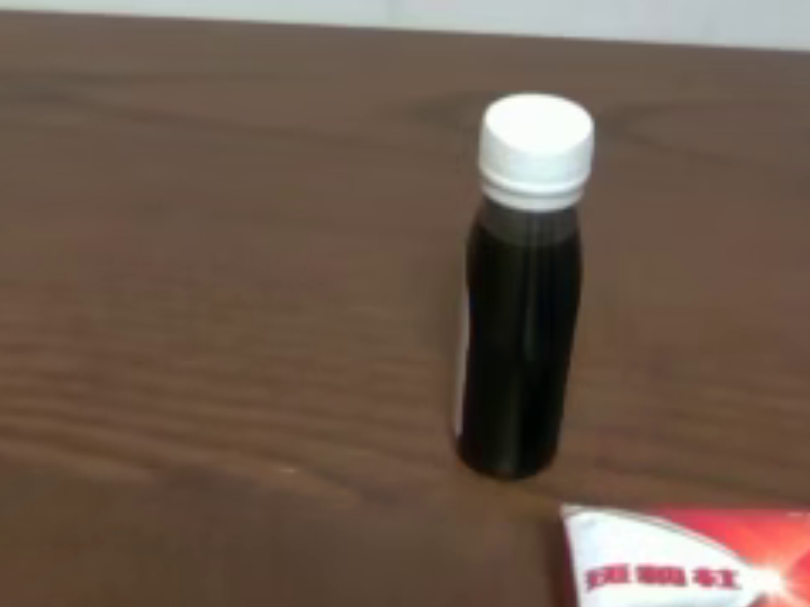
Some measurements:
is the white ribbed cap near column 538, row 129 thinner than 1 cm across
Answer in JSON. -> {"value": false}
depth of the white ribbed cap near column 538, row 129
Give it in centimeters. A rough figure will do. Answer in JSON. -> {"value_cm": 29}
